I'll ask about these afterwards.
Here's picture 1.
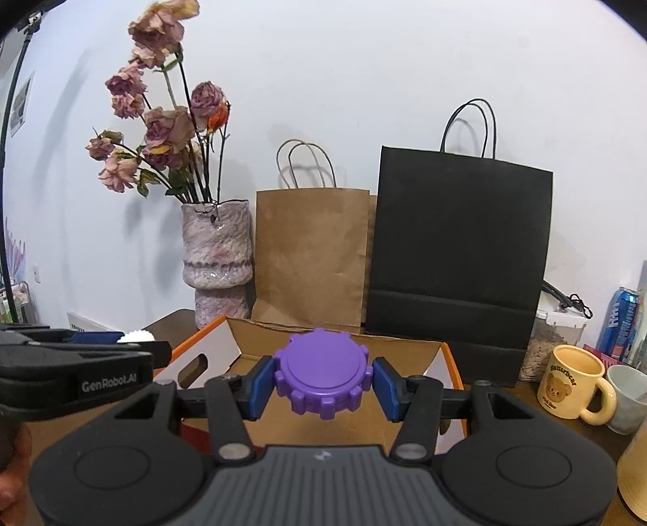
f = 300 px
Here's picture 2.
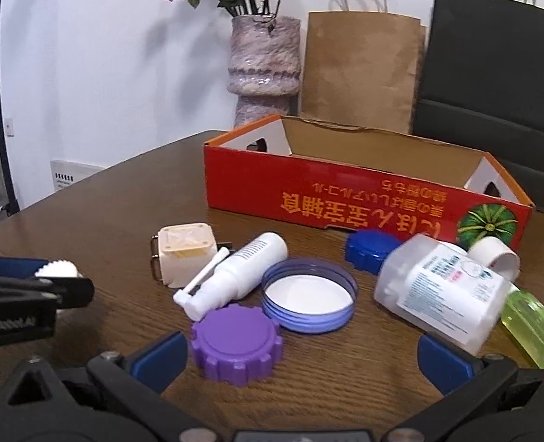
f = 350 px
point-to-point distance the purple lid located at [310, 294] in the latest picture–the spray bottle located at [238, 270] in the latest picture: 0.054 m
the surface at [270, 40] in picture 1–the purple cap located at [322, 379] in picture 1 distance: 0.646 m
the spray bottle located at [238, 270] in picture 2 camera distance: 0.242 m
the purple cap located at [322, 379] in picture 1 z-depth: 0.135 m
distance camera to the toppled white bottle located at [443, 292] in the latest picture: 0.199 m
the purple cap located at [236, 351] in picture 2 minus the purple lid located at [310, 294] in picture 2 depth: -0.068 m
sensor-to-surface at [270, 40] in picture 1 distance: 0.446 m
